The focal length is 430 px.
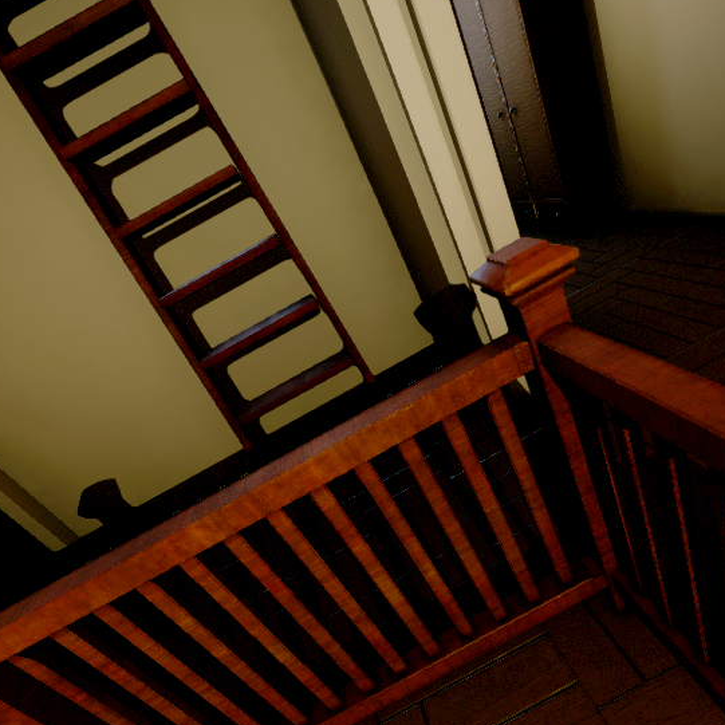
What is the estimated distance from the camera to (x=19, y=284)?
2.22m

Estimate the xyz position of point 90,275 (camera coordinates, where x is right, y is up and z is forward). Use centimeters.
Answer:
(-141, 44, 227)

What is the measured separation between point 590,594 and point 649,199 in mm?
3252

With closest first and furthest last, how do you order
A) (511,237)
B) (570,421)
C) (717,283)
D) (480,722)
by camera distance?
(570,421)
(480,722)
(511,237)
(717,283)

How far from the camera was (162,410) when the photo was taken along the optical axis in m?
2.58

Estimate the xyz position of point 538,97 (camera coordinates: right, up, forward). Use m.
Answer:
(1.30, 1.95, 3.29)

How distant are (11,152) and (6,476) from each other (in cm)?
177

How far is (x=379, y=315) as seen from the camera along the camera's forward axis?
2.65 m

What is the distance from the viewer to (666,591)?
0.90 m

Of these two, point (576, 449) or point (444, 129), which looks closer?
point (576, 449)

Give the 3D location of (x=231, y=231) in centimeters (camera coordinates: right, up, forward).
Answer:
(-70, 69, 233)

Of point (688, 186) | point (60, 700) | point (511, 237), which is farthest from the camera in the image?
point (688, 186)

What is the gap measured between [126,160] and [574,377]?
2279mm

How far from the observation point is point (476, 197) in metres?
1.78

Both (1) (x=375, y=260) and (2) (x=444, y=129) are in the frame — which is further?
(1) (x=375, y=260)

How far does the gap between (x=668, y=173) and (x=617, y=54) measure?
0.86 m

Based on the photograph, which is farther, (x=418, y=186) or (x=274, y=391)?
(x=274, y=391)

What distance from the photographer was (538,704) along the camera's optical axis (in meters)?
1.08

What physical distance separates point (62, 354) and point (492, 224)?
2.31 m

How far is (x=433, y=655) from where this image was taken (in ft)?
3.72

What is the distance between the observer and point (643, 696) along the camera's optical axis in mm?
1000

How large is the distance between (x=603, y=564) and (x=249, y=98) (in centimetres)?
240

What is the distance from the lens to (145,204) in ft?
7.27
